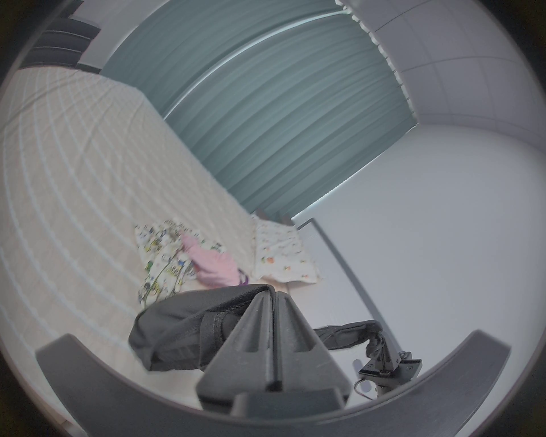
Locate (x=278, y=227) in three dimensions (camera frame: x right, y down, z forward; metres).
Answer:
(0.050, 0.080, 1.314)

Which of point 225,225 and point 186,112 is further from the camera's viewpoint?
point 186,112

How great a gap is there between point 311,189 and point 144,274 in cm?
163.1

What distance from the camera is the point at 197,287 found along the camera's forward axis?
1.437 ft

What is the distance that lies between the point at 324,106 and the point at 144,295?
1854 millimetres

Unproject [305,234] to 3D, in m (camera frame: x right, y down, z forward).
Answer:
(0.299, 0.150, 1.305)

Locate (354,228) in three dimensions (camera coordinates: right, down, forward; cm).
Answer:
(61.2, 7.7, 101.2)

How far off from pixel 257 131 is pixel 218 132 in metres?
0.389

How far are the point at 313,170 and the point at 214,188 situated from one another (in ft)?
3.484

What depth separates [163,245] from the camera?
370mm

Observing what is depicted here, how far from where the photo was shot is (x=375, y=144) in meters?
1.436

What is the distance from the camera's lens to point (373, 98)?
46.84 inches

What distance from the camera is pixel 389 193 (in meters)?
1.000

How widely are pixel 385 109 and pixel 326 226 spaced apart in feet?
5.375

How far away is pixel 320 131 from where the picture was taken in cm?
136.3

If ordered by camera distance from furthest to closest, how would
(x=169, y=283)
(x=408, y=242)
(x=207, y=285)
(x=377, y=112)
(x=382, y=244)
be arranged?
(x=377, y=112)
(x=382, y=244)
(x=408, y=242)
(x=207, y=285)
(x=169, y=283)

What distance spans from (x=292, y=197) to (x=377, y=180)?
91.7cm

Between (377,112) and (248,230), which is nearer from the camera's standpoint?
(248,230)

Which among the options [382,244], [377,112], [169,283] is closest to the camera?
[169,283]

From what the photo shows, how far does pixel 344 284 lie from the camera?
749mm

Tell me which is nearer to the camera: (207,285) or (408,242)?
(207,285)

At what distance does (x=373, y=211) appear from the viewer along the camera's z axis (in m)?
1.000

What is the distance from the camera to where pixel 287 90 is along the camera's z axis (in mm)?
1157
